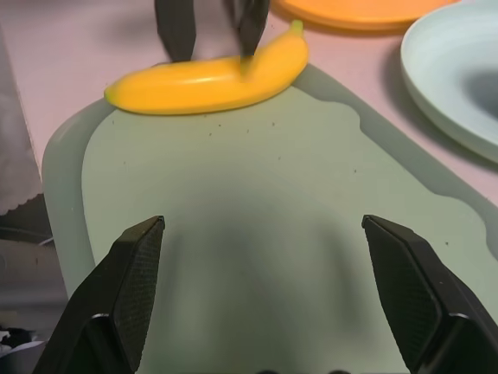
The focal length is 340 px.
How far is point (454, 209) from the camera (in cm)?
18.8
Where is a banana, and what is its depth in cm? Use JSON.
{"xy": [214, 86], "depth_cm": 23.7}
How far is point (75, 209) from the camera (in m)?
0.208
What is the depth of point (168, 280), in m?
0.174
